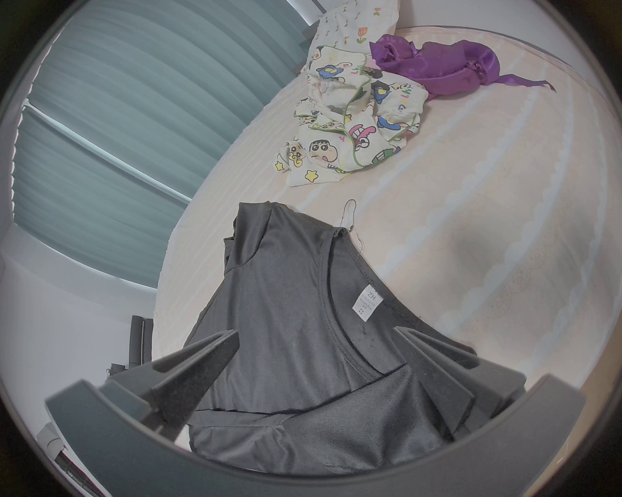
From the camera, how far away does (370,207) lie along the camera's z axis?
0.188 m

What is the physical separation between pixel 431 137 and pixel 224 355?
0.300 meters

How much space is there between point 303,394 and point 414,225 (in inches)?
8.39

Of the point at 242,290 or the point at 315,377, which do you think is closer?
the point at 315,377

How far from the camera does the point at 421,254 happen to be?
140mm

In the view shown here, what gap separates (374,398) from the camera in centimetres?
11.0

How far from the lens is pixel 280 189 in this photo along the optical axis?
0.313 m

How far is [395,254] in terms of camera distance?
15.5 centimetres

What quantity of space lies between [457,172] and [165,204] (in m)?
1.901

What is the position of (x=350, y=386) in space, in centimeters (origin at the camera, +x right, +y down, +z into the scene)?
(3.7, 12.8, 12.8)

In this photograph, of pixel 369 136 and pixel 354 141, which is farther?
pixel 354 141

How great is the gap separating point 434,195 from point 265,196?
0.987 feet

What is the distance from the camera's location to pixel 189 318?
38.7cm

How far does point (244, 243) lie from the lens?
0.997 ft

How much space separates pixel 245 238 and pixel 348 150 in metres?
0.231

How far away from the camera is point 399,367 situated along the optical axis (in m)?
0.114

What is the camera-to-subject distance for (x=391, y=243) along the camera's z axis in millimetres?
161

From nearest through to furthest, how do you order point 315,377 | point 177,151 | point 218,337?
point 218,337 → point 315,377 → point 177,151

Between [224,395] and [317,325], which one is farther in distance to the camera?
[224,395]

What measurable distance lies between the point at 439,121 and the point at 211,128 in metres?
1.483

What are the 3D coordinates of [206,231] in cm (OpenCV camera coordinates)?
(-35.9, -6.1, 52.0)

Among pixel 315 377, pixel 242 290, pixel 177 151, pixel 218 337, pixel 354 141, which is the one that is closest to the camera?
pixel 218 337

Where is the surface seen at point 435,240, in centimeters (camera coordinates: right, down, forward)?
(11.7, -0.8, 13.5)
